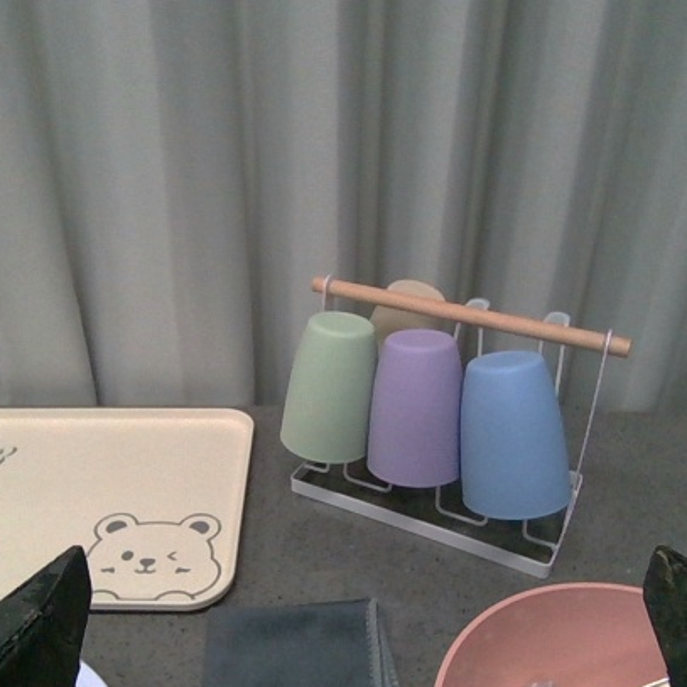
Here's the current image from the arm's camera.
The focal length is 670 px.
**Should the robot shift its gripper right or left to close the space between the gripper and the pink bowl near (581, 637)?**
right

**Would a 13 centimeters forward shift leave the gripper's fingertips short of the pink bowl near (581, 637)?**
yes

